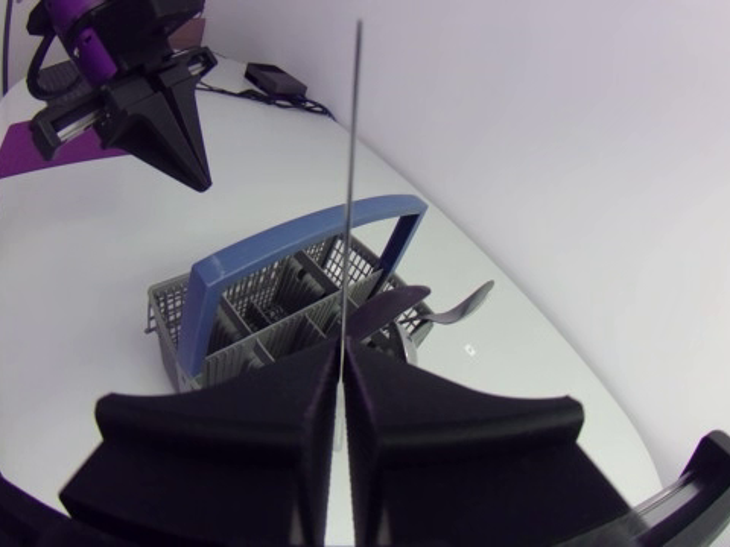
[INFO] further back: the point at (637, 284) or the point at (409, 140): the point at (409, 140)
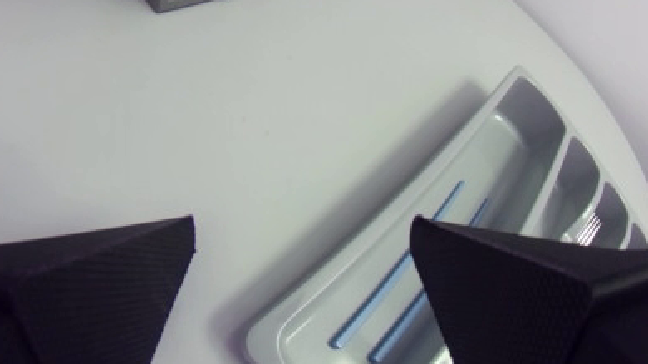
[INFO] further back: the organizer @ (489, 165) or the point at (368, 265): the organizer @ (489, 165)
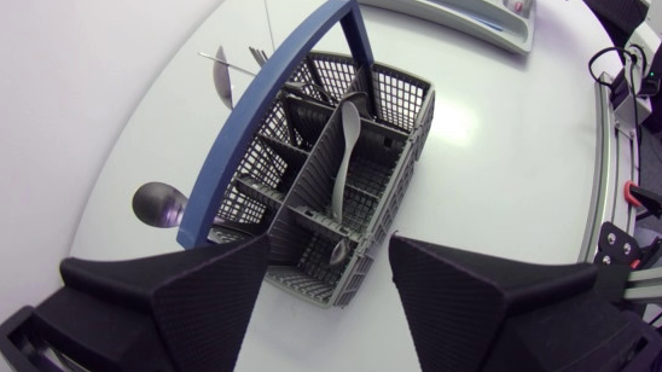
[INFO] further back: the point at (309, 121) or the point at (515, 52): the point at (515, 52)
